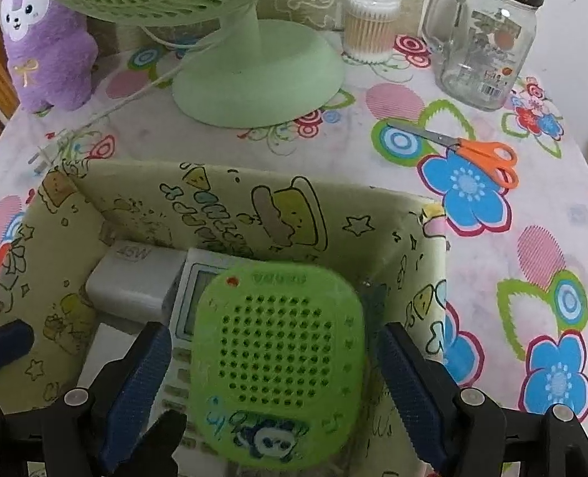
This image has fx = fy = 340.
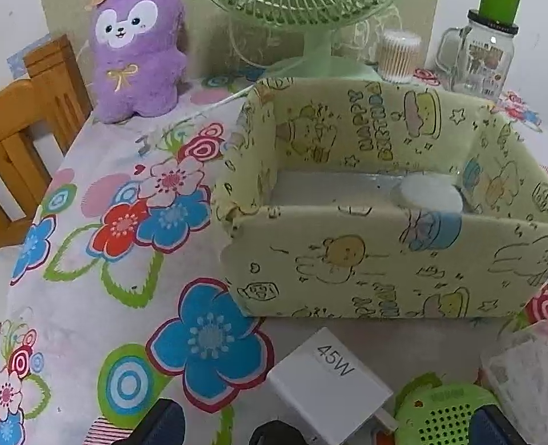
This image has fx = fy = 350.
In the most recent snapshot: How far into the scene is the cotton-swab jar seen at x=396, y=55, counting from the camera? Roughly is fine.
448 millimetres
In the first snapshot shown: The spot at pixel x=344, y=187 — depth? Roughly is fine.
135 millimetres
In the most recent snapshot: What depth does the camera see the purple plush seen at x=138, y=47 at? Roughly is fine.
387 millimetres
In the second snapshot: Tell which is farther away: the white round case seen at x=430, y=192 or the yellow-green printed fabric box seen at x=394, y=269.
the white round case
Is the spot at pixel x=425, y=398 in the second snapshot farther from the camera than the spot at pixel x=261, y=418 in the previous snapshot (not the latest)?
yes
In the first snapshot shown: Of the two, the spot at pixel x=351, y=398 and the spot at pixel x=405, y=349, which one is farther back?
the spot at pixel x=351, y=398
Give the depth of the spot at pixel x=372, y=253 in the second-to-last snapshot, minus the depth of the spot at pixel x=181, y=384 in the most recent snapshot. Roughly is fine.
-36 millimetres
